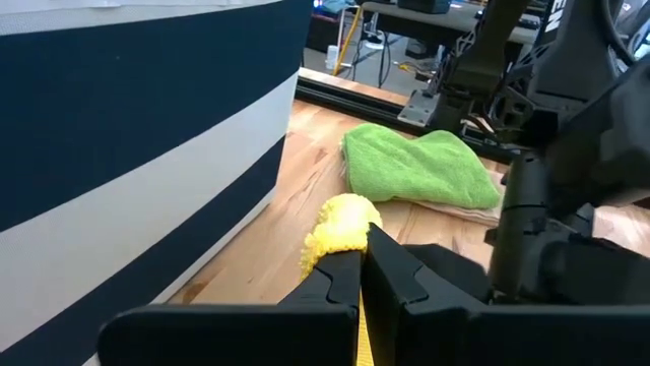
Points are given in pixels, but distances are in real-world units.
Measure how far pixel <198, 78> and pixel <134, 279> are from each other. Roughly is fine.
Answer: I get 125 mm.
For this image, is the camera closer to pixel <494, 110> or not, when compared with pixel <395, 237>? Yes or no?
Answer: yes
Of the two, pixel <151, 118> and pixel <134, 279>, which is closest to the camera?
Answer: Going with pixel <151, 118>.
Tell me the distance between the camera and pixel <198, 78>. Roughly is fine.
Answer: 165 mm.
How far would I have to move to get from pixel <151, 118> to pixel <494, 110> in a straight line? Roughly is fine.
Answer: About 256 mm.
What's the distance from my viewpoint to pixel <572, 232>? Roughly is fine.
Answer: 203 mm, roughly.
